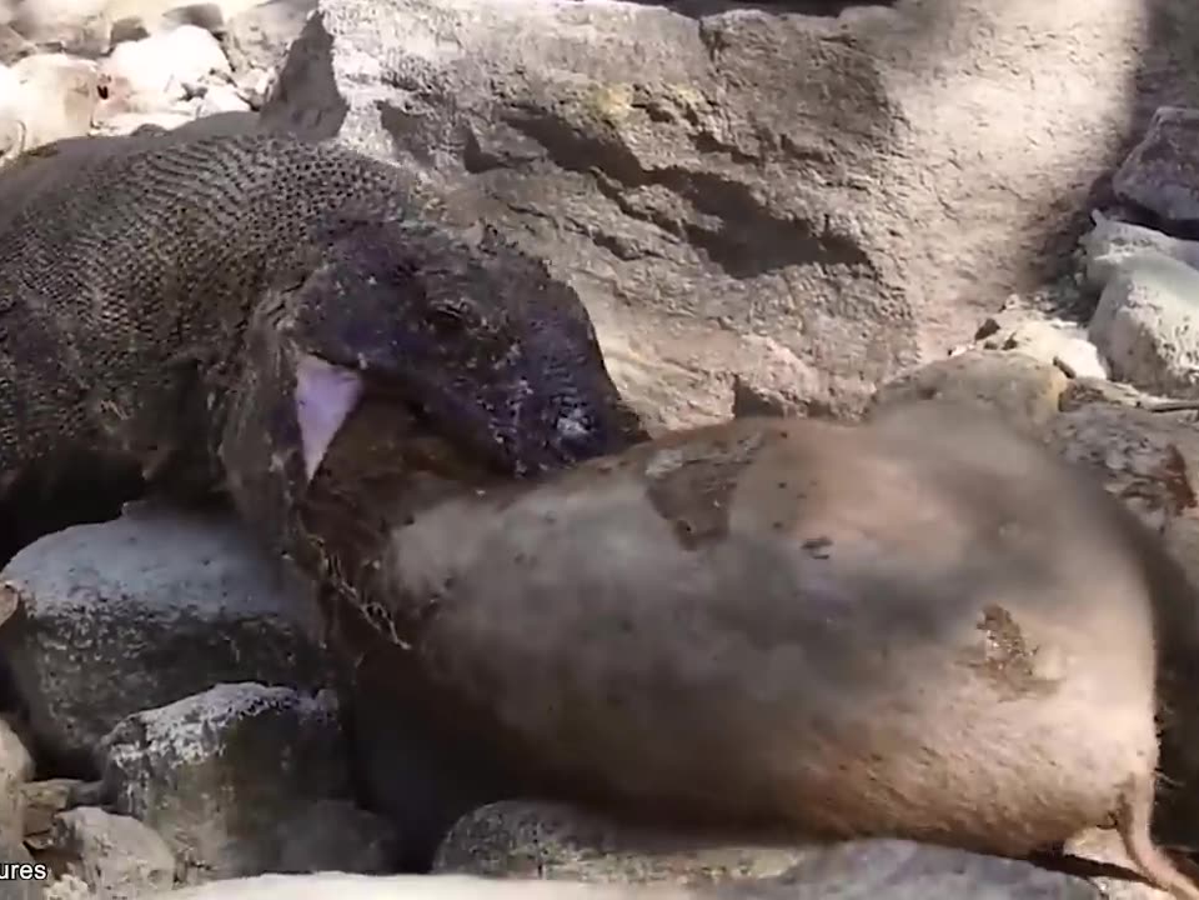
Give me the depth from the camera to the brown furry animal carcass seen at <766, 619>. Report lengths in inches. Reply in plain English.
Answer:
In this image, the depth of the brown furry animal carcass seen at <766, 619> is roughly 60.3 in.
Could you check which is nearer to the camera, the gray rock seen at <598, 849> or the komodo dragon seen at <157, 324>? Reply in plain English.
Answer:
Of the gray rock seen at <598, 849> and the komodo dragon seen at <157, 324>, nearest the camera position is the gray rock.
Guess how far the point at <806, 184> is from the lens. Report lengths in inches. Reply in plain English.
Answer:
The camera sees the point at <806, 184> at a depth of 106.9 in.
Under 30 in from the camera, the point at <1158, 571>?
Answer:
No.
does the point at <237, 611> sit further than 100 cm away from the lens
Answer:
Yes.
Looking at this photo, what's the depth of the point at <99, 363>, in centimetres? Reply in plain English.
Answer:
The point at <99, 363> sits 225.1 cm from the camera.
